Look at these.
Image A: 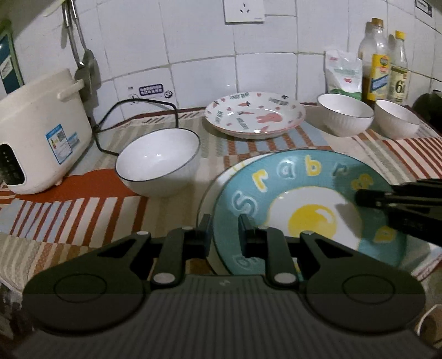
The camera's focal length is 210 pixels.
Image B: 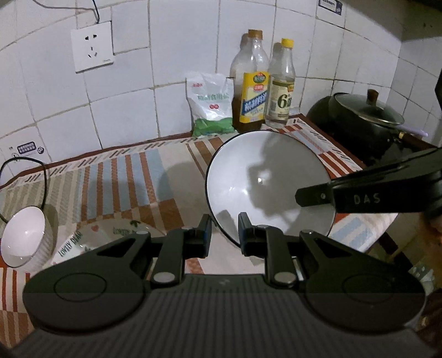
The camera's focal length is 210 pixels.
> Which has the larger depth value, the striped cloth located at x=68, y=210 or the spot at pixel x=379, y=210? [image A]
striped cloth located at x=68, y=210
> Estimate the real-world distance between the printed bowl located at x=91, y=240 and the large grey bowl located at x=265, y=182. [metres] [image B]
0.244
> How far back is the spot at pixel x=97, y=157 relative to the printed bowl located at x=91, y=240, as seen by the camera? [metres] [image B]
0.188
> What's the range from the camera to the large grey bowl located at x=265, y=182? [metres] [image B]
0.199
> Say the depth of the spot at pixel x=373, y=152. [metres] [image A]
0.303
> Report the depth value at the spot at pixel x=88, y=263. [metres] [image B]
0.058
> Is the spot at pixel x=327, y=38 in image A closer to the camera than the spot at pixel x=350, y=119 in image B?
Yes.
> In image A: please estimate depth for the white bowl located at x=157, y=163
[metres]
0.301
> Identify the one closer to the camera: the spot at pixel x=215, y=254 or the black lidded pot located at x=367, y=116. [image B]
spot at pixel x=215, y=254
